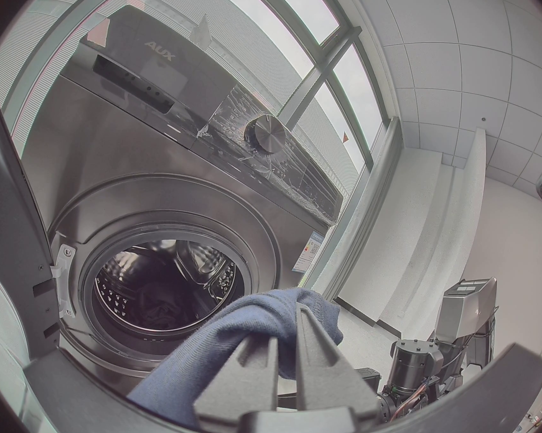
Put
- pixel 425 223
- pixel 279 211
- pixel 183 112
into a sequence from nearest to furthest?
1. pixel 183 112
2. pixel 279 211
3. pixel 425 223

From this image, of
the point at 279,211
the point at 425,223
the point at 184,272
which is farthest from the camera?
the point at 425,223

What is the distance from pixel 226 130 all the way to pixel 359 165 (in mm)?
2224

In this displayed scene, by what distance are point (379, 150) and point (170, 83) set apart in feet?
8.361

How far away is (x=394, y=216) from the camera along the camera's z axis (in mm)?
2072

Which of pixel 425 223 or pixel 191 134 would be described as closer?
pixel 191 134

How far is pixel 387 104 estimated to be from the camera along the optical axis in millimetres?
1766

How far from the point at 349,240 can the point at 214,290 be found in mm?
1679

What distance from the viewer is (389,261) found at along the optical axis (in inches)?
76.53

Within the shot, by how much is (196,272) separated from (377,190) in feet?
7.227

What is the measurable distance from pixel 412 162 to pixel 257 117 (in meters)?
3.047

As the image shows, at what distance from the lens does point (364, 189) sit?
1888mm

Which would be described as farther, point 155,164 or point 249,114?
point 249,114

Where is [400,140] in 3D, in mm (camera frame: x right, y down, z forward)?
(2081, -1251, 2074)

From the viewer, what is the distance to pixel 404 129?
194.1 cm

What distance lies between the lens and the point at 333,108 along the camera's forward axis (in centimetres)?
133.5

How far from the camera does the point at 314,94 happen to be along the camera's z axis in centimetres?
102.4

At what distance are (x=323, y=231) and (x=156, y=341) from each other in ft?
1.629

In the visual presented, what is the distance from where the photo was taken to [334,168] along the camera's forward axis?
1.671 metres

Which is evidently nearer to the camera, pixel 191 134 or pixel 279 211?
pixel 191 134

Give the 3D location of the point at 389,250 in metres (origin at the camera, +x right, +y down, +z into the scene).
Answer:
(1.680, 0.493, 1.987)

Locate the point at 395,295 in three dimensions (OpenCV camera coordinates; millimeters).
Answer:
(1742, 1132, 1819)

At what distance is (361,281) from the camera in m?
2.101
